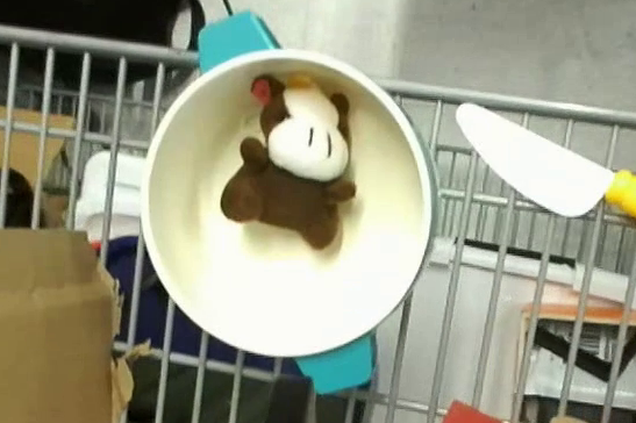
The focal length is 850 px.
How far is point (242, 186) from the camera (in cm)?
37.6
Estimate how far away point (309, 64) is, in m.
0.342
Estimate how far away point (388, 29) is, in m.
1.115
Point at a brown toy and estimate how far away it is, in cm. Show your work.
Location: (287, 188)
Opposite edges: (240, 144), (346, 173)
Size in the image = √((346 - 240)² + (173 - 144)²) = 110 px
Real size ≈ 4.7 cm
Depth = focal length × real size / size in the image = 850 × 4.7 / 110 = 36.3 cm
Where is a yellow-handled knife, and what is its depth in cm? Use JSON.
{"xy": [551, 174], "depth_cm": 38.3}
